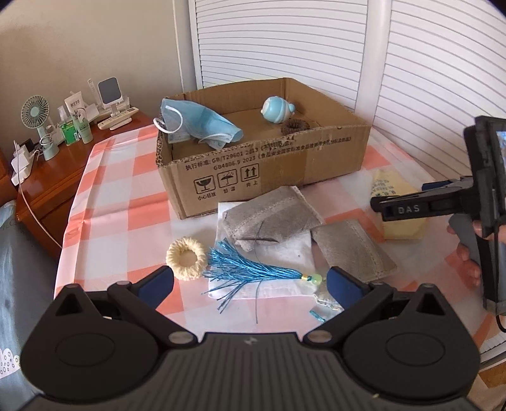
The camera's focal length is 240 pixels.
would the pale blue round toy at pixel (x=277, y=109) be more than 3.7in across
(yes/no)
no

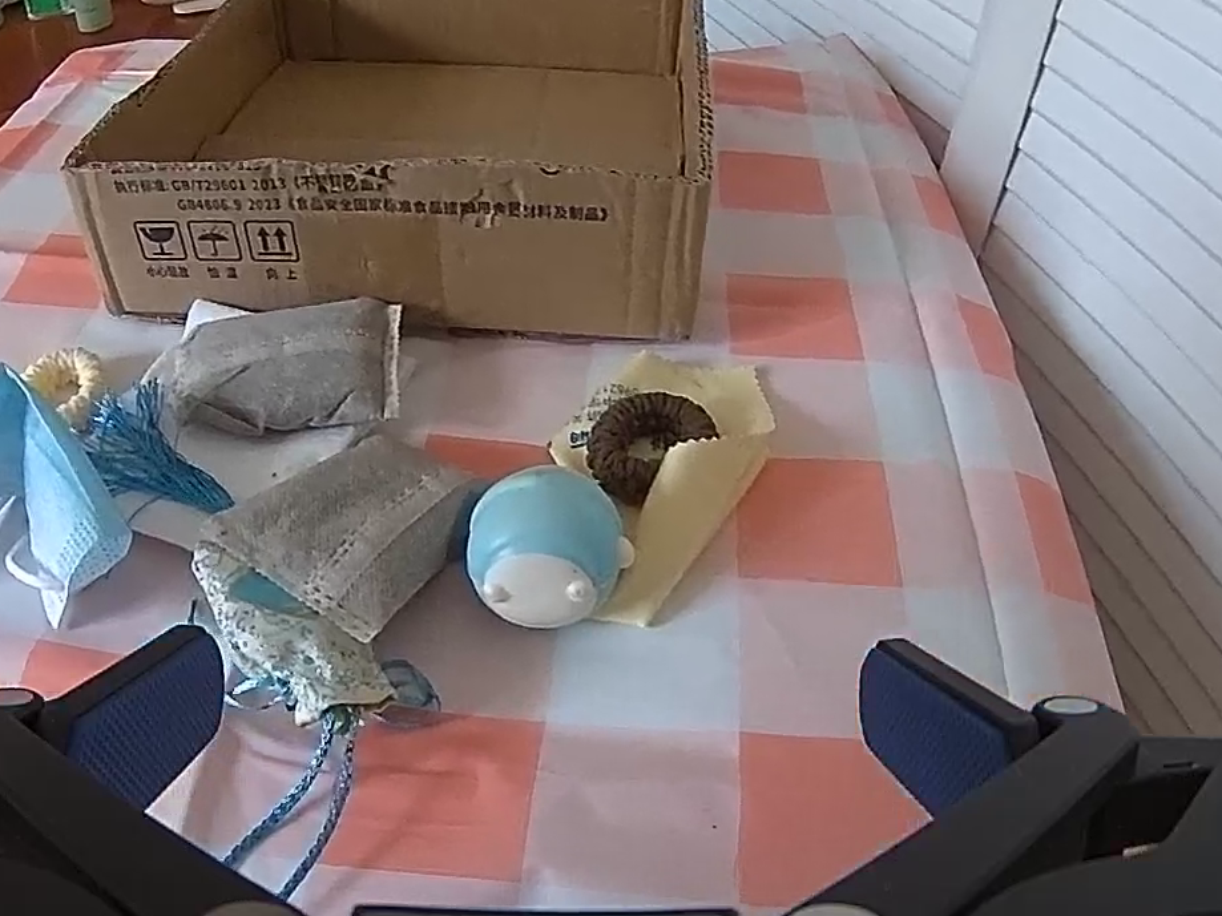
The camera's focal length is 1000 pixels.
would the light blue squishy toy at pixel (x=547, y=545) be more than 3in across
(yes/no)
no

